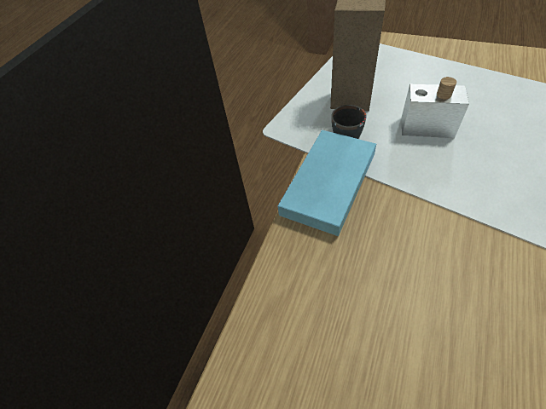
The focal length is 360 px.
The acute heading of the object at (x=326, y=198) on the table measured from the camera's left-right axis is 64 deg.
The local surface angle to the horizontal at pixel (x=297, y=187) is 0 deg.
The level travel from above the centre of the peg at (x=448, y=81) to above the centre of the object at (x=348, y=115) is 11.8 cm.
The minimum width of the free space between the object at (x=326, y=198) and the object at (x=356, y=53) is 7.1 cm.
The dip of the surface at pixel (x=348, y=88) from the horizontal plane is 90 deg.
